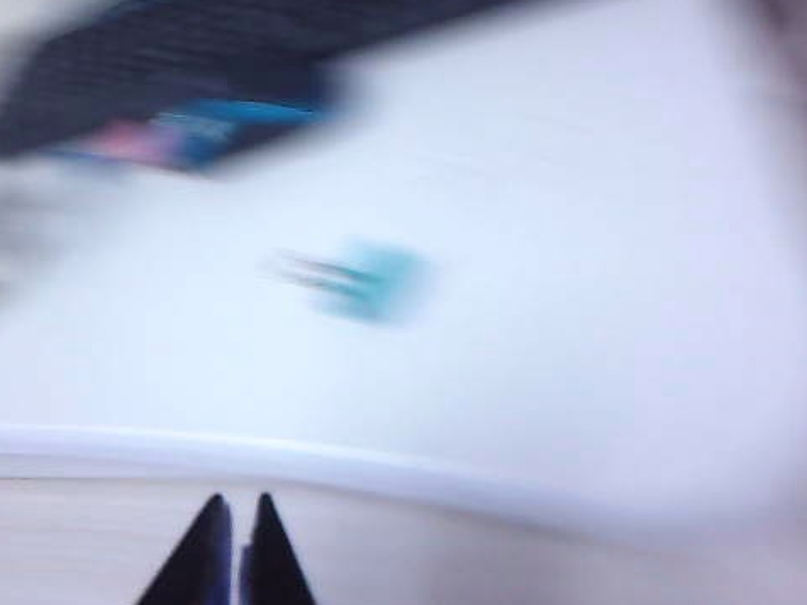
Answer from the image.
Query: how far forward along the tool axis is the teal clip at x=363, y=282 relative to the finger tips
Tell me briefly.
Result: Close to 5.9 inches.
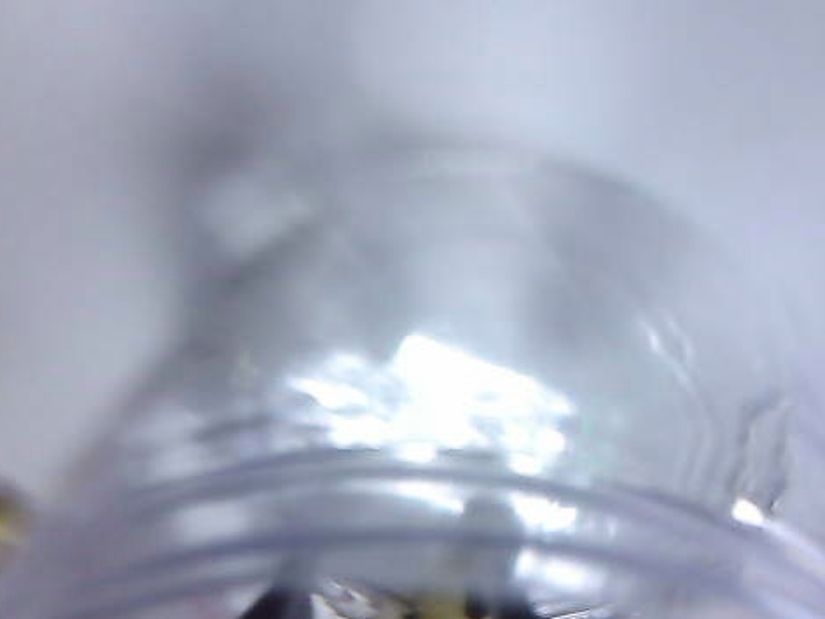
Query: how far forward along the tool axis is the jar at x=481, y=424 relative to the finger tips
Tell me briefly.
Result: Close to 1.2 inches.
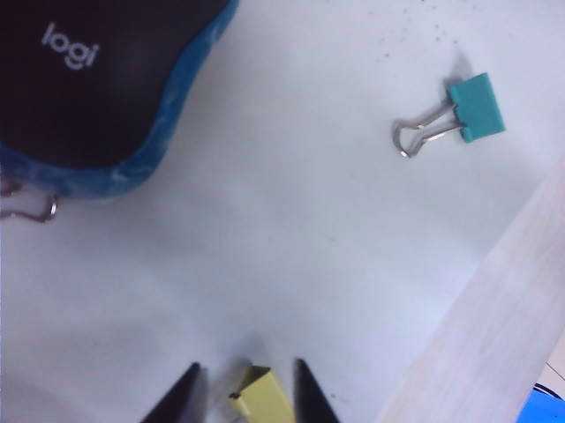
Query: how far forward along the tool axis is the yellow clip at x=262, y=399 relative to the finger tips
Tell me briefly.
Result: Close to 0.9 inches.
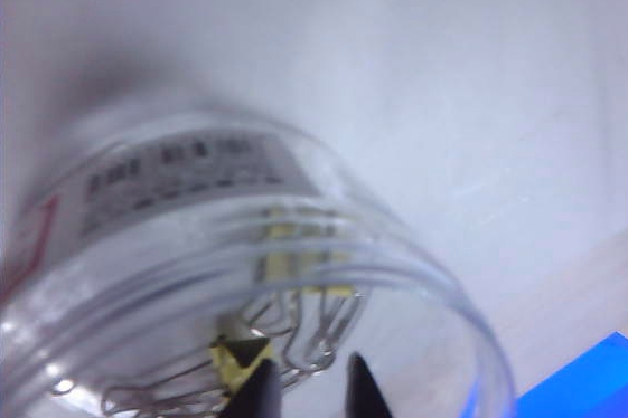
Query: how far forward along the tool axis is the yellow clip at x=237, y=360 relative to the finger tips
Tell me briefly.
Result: Close to 1.1 inches.
